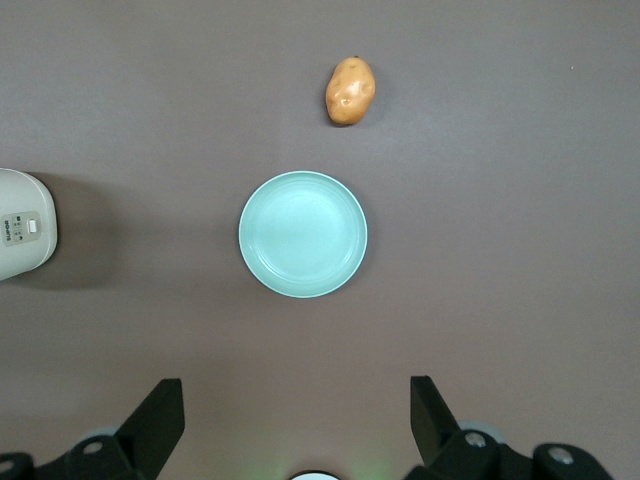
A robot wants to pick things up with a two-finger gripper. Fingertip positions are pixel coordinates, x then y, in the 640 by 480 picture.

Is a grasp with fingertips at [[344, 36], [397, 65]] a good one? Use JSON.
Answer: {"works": false, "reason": "misses"}

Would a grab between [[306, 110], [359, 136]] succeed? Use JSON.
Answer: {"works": false, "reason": "slips"}

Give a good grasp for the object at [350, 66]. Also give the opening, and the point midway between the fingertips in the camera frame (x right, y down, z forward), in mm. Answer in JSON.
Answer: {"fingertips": [[323, 80], [376, 107]], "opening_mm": 86, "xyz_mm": [37, -212, 557]}

